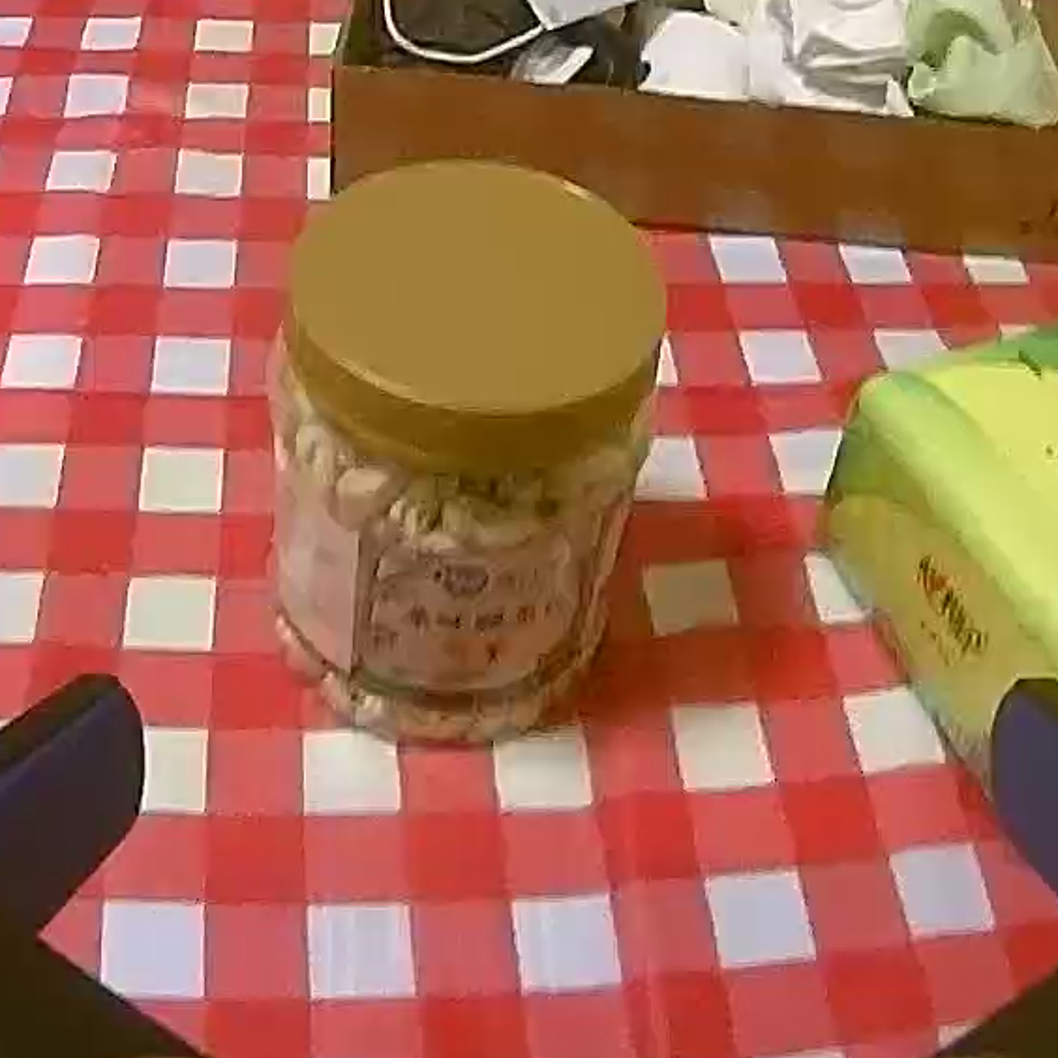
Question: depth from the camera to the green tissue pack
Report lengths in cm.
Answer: About 36.3 centimetres from the camera.

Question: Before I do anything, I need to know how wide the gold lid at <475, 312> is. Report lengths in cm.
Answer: I'd put it at 8.7 centimetres.

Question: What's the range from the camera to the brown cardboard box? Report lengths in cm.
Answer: The depth is 54.0 centimetres.

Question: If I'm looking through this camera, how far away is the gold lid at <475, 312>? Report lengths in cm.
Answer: About 32.6 centimetres.

